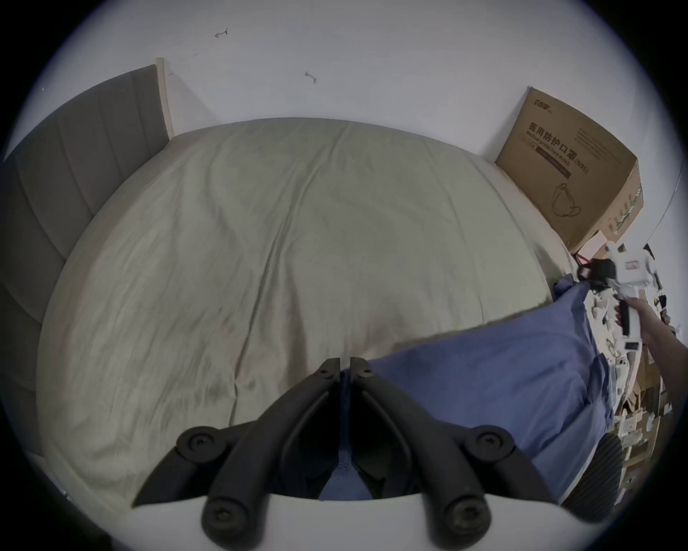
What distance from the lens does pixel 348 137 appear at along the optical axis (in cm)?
48.6

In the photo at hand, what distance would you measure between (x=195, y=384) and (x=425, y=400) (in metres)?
0.211

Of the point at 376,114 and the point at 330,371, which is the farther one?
the point at 376,114

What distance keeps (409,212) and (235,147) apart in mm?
444

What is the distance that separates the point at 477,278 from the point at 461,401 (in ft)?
0.549

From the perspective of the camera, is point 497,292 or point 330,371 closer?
point 330,371

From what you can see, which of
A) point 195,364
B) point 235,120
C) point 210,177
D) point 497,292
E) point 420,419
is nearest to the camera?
point 420,419

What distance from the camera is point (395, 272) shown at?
0.233m

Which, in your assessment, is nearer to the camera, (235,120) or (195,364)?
(195,364)

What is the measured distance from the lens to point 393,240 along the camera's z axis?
0.264 meters

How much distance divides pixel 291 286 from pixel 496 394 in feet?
0.867

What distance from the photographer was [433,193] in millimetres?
362

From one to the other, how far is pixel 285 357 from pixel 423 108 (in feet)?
3.009

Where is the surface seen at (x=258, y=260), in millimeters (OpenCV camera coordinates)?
(-96, -18, 217)

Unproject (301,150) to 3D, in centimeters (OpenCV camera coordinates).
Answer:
(-9.6, -28.4, 39.8)

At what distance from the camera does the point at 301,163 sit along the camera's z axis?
0.359m

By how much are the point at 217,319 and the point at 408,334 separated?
19.0cm

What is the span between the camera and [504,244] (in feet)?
1.035

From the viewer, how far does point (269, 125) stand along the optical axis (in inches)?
20.49

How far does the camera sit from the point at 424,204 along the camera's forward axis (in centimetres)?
33.1

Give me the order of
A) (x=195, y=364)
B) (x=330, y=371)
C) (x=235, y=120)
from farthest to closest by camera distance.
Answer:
(x=235, y=120) → (x=195, y=364) → (x=330, y=371)

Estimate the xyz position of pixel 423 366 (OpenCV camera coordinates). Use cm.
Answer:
(7.4, 8.4, 17.0)

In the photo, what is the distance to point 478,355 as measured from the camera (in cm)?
18.6
